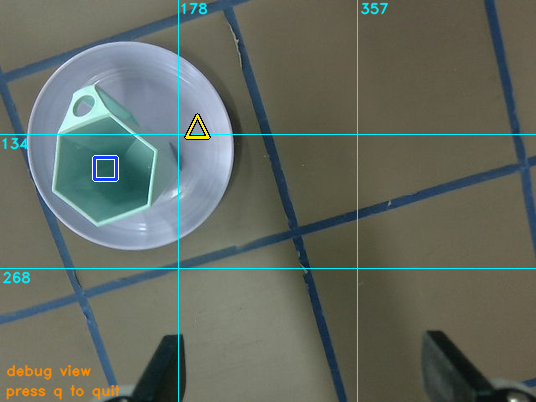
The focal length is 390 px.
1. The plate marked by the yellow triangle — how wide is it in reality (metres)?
0.201
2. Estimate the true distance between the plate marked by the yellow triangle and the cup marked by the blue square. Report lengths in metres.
0.097
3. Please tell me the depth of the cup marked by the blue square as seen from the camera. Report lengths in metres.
0.369
